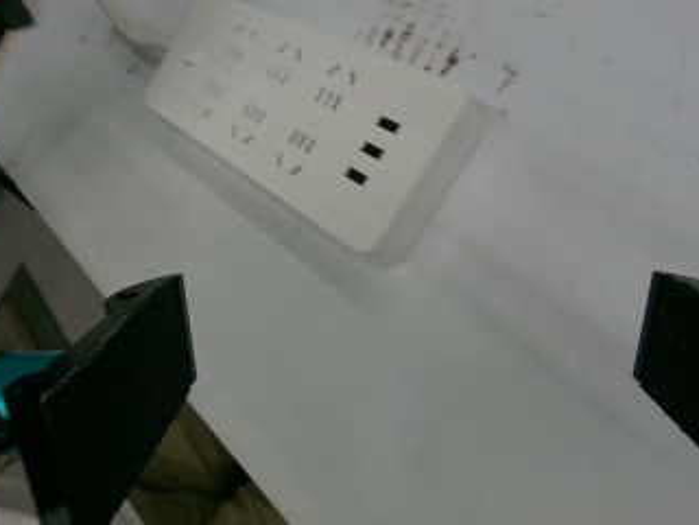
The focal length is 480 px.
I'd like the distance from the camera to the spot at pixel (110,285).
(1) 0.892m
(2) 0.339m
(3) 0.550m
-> 2
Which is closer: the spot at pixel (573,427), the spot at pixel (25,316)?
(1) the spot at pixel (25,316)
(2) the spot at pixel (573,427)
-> 2
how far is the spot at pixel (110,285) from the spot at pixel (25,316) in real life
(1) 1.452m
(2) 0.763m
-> 1
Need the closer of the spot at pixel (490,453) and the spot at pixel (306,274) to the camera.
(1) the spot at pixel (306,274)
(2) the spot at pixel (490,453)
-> 2
